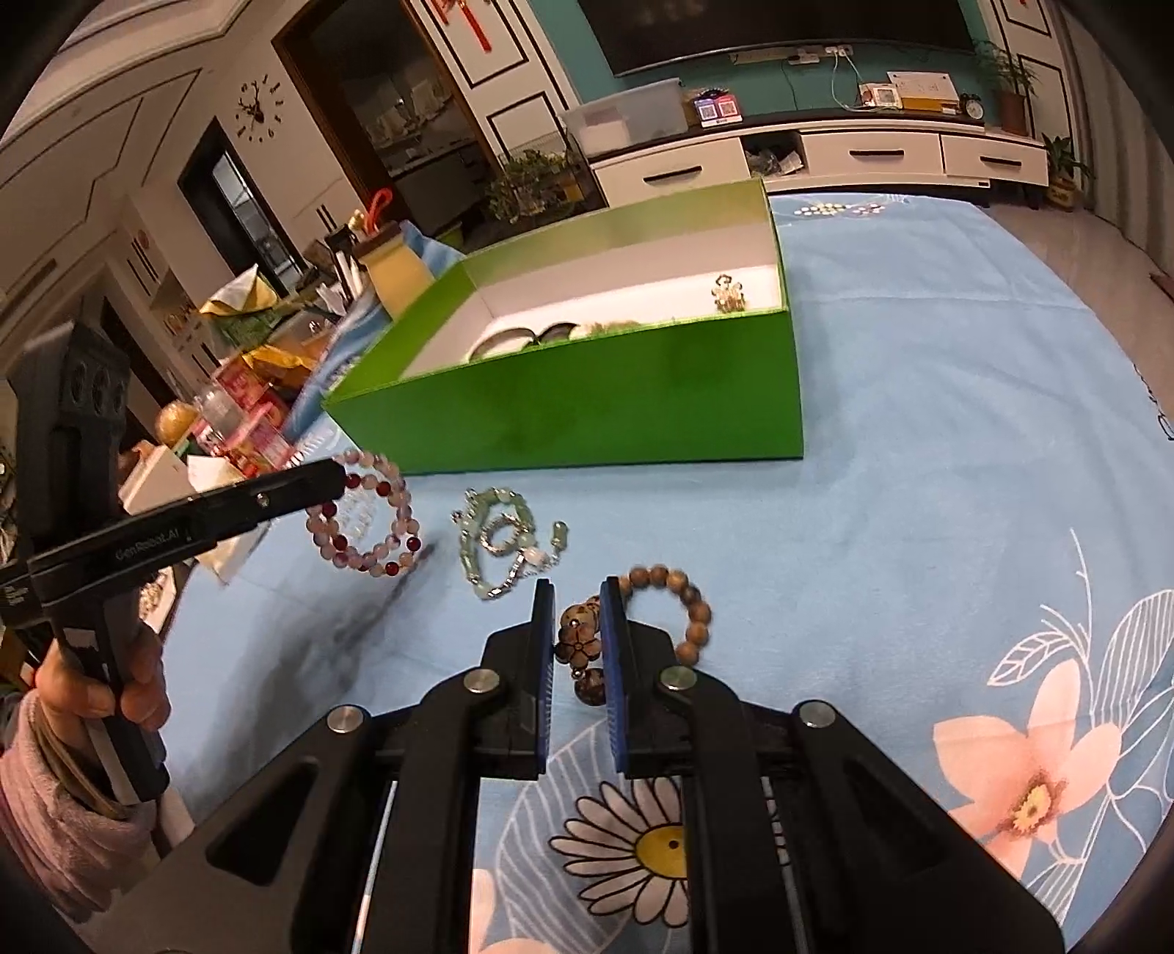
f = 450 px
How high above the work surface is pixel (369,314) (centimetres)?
It's 5 centimetres up.
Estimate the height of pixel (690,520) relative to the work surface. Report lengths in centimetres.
Its height is 0 centimetres.
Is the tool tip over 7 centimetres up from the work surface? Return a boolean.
false
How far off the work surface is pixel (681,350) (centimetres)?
Its height is 6 centimetres.
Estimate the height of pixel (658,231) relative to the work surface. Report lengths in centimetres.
Its height is 4 centimetres.
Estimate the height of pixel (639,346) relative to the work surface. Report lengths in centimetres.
It's 7 centimetres up.
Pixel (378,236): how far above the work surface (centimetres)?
Its height is 13 centimetres.
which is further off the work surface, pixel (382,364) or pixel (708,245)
It's pixel (382,364).
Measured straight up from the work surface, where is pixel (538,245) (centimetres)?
It's 6 centimetres up.
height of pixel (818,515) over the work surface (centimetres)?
It's 0 centimetres up.
